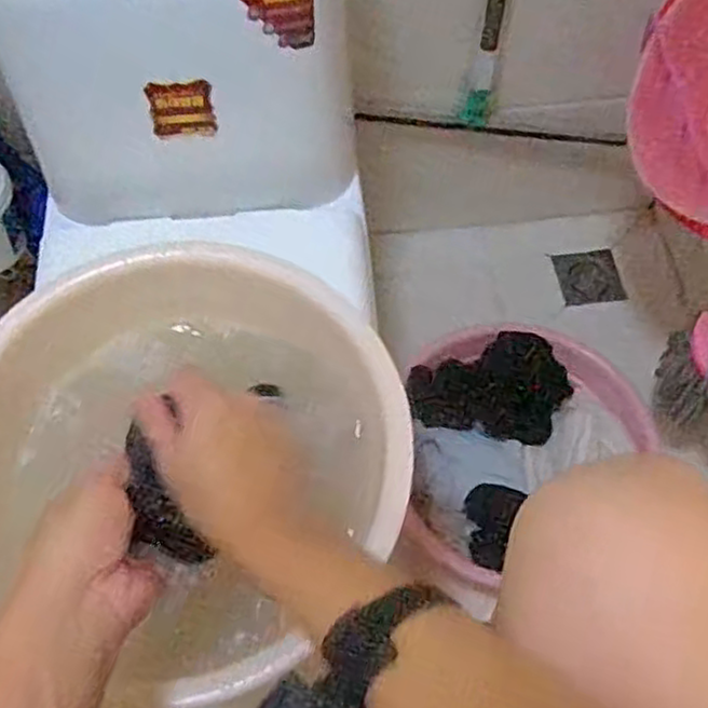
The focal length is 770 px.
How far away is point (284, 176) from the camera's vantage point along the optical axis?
931 millimetres

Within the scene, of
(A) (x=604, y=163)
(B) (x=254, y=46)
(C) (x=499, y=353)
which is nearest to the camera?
(B) (x=254, y=46)

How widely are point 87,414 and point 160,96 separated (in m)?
0.304

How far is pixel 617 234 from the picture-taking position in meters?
1.308

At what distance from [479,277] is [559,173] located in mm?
220

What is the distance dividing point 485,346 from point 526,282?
0.301 m

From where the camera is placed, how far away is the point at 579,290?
1343 millimetres

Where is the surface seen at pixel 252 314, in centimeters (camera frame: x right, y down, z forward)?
(-9.4, -3.6, 70.0)

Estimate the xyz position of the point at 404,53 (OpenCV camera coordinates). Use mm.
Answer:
(66, -398, 1015)

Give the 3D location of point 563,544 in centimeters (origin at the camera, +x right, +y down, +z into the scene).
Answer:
(10.0, 9.1, 37.1)

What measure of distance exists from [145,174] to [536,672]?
0.710 meters

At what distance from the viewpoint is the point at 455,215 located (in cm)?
134.6

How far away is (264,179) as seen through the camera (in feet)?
3.033

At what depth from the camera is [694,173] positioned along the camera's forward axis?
90.9cm

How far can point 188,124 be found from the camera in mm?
737

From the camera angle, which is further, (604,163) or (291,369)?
(604,163)

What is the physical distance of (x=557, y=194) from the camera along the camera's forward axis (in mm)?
1318

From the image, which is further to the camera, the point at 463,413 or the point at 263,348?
the point at 463,413

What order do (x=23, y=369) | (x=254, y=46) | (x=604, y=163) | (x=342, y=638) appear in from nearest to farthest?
(x=342, y=638), (x=23, y=369), (x=254, y=46), (x=604, y=163)

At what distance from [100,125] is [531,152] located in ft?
2.493

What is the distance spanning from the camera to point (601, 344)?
1334 mm

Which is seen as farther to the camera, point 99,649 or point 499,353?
point 499,353
